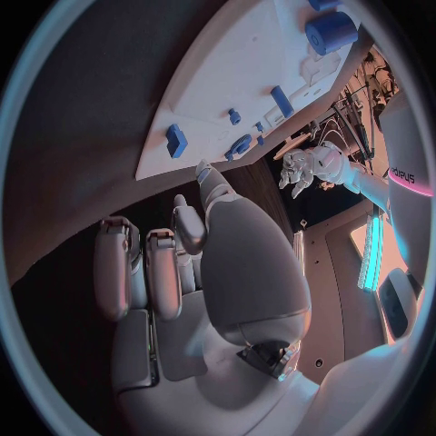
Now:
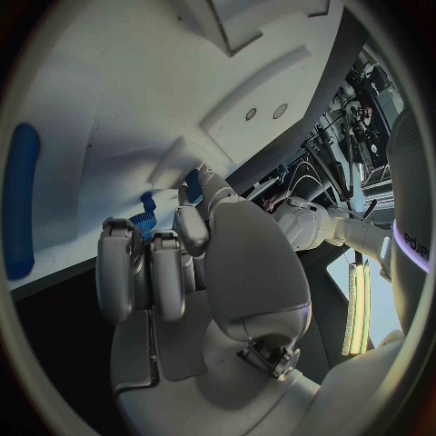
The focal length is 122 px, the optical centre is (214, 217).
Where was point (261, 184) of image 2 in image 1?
[292, 139]
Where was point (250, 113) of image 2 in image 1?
[306, 94]
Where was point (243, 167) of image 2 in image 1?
[292, 118]
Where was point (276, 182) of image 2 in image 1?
[308, 138]
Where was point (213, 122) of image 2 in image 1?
[295, 97]
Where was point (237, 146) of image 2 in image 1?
[297, 106]
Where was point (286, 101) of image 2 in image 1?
[320, 88]
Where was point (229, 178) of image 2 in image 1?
[283, 124]
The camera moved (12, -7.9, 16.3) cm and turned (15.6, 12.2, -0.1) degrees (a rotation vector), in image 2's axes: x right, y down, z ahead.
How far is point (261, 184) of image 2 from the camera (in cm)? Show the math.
In image 1: (292, 139)
Lens distortion: too large to triangulate
Estimated depth ≈ 152.4 cm
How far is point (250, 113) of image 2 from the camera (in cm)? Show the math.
In image 1: (306, 94)
Lens distortion: too large to triangulate
Estimated depth ≈ 9.3 cm
